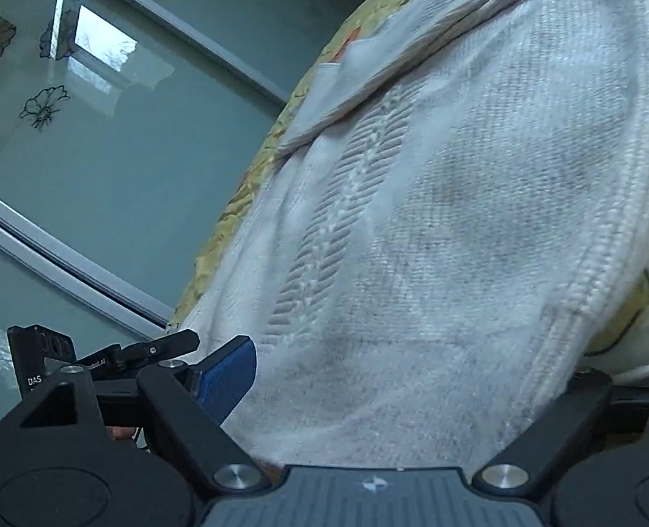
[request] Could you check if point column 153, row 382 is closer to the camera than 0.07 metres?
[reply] no
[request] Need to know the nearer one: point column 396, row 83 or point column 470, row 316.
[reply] point column 470, row 316
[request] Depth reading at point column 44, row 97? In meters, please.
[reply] about 0.922 metres
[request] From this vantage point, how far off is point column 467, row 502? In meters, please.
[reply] about 0.052 metres
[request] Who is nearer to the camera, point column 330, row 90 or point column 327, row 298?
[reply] point column 327, row 298
